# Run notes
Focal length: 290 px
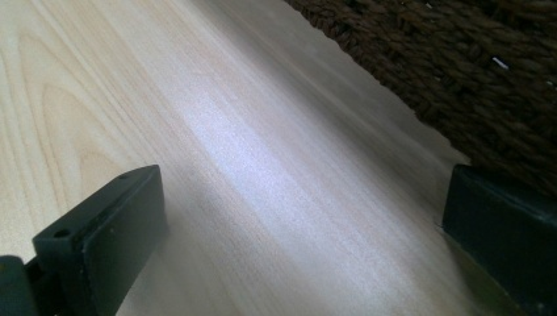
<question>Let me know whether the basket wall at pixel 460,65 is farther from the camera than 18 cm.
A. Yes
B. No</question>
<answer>B.</answer>
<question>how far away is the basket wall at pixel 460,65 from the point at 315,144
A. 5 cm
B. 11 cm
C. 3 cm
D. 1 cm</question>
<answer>A.</answer>
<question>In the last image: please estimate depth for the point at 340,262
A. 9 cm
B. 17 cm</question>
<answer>A.</answer>
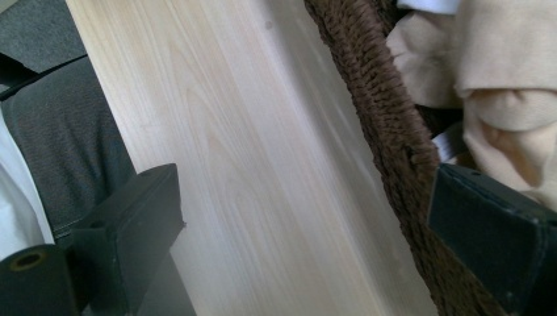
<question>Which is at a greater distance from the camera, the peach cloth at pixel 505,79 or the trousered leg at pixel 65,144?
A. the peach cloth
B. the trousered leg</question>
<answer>B.</answer>
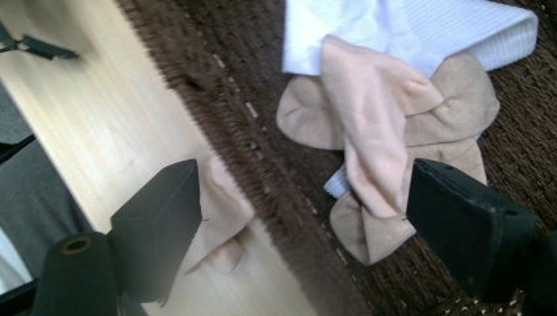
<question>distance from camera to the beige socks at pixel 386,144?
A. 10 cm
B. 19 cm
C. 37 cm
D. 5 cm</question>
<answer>B.</answer>
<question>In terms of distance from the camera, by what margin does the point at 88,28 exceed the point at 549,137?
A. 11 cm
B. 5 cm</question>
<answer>B.</answer>
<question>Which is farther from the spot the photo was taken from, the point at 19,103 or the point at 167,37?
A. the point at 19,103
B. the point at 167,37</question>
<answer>A.</answer>
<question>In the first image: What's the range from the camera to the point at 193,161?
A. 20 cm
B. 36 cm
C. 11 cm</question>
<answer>C.</answer>
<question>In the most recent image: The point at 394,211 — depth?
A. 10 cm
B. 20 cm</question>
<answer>B.</answer>
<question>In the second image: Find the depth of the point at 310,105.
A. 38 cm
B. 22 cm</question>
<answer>B.</answer>
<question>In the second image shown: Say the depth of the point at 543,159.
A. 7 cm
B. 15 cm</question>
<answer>B.</answer>
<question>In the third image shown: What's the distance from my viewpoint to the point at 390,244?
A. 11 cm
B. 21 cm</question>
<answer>B.</answer>
